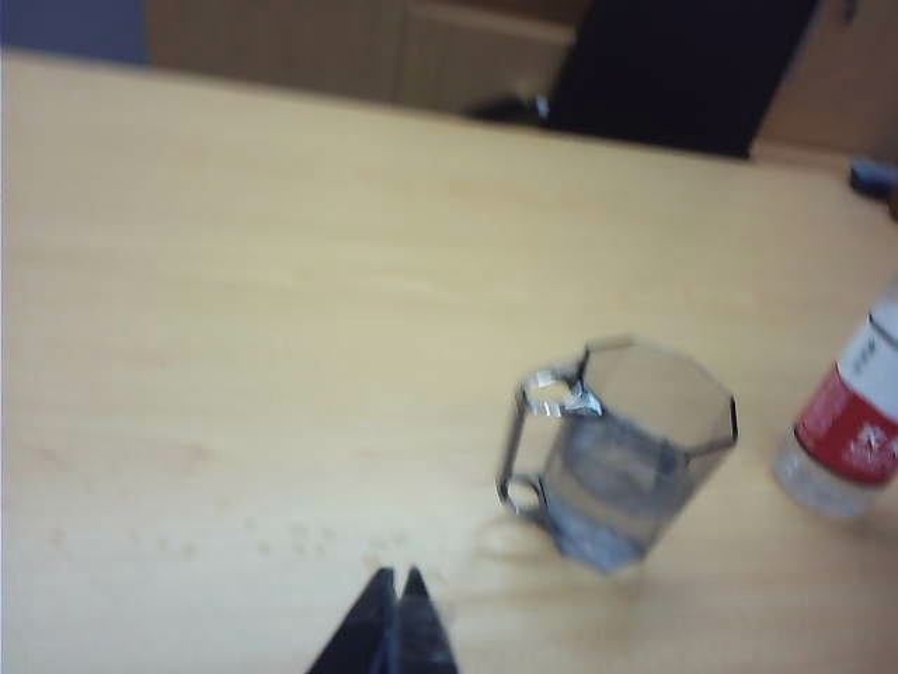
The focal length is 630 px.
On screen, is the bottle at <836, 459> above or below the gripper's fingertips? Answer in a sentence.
The bottle at <836, 459> appears above the gripper's fingertips in the picture.

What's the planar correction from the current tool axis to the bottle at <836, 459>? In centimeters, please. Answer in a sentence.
The sideways and vertical offset from the gripper's axis to the bottle at <836, 459> is 24.4 cm to the right and 18.3 cm down.

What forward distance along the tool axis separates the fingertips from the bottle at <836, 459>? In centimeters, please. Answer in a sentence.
The approach-axis offset between the TCP and the bottle at <836, 459> is 25.4 cm.

